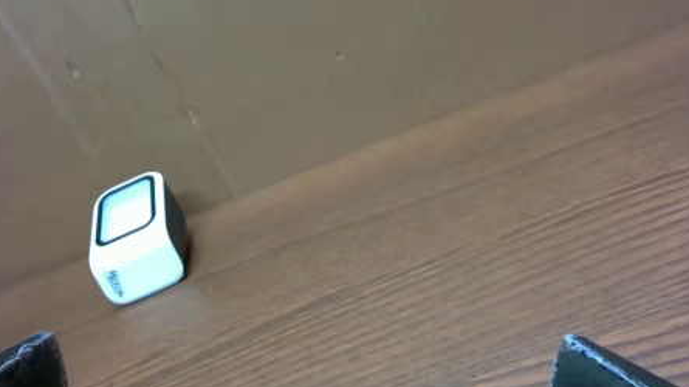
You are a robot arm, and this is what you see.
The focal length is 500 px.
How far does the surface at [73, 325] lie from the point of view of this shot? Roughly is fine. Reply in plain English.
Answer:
Somewhere near 21 inches.
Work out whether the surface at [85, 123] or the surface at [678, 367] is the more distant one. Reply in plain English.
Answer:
It's the surface at [85, 123].
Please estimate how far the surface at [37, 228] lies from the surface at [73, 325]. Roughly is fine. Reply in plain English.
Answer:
Somewhere around 8 inches.
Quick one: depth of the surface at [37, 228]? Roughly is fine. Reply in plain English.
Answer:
Its depth is about 26 inches.
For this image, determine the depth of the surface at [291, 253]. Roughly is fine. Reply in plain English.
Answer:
19 inches or so.
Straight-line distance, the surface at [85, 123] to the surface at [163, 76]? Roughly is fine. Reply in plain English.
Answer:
That's roughly 5 inches.
